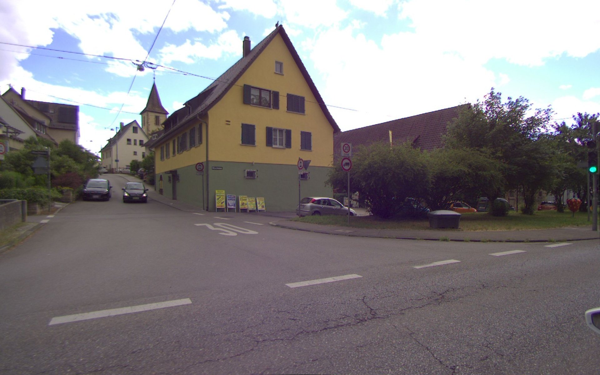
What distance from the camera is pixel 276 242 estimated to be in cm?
890

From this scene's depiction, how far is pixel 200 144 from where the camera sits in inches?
863

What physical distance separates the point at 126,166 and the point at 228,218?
2348 inches

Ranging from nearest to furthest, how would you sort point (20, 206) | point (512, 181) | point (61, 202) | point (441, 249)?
point (441, 249)
point (20, 206)
point (512, 181)
point (61, 202)

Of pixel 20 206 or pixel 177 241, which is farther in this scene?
pixel 20 206

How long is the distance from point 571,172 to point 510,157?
834cm

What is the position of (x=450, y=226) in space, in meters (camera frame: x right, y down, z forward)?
(5.93, 1.42, 12.30)

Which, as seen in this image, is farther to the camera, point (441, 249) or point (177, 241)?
point (177, 241)

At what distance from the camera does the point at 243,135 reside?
2231cm

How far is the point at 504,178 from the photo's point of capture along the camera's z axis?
18746mm

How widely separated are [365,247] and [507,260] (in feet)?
10.7

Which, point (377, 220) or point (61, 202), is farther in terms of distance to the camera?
point (61, 202)

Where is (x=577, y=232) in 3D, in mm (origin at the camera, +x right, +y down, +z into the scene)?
(10617, 1572, 11882)

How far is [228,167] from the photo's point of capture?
21.6 meters

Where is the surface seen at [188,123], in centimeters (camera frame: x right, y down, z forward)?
(-890, -499, 2410)

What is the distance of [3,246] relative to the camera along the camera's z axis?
735cm

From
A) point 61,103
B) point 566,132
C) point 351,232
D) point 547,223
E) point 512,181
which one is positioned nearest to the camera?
point 351,232

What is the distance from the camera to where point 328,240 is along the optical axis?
947 centimetres

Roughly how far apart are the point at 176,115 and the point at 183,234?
74.0 feet

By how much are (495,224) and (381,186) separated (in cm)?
518

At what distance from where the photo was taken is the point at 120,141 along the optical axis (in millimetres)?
67798

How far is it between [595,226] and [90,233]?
802 inches

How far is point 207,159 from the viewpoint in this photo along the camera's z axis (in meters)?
20.8
